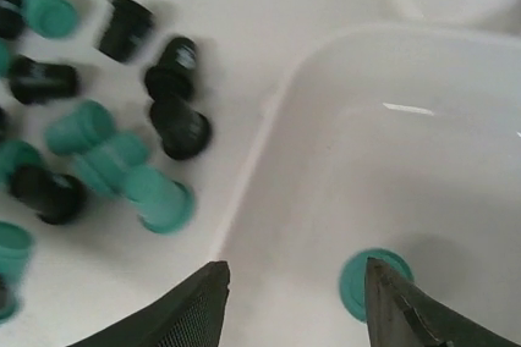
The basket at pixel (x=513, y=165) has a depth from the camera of 27.4 cm.
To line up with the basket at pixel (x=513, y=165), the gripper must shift right.
